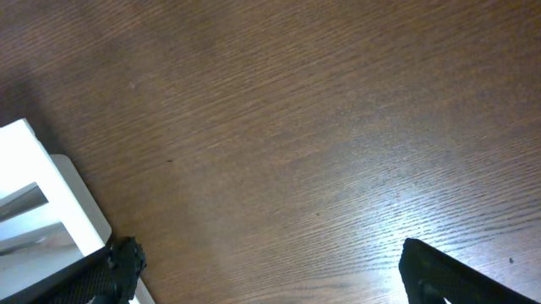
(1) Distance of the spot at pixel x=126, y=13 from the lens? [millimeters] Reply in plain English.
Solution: The spot at pixel x=126, y=13 appears at a camera distance of 203 mm.
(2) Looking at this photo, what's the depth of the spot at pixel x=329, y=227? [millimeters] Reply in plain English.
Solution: In this image, the depth of the spot at pixel x=329, y=227 is roughly 241 mm.
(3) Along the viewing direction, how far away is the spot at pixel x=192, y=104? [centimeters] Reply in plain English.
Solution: Measured from the camera, the spot at pixel x=192, y=104 is 21.8 cm away.
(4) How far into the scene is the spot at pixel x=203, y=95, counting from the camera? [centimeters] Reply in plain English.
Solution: Along the camera's viewing axis, the spot at pixel x=203, y=95 is 21.7 cm out.
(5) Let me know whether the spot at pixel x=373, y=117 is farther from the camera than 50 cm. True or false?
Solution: False
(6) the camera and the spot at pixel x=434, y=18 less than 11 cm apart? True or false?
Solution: False
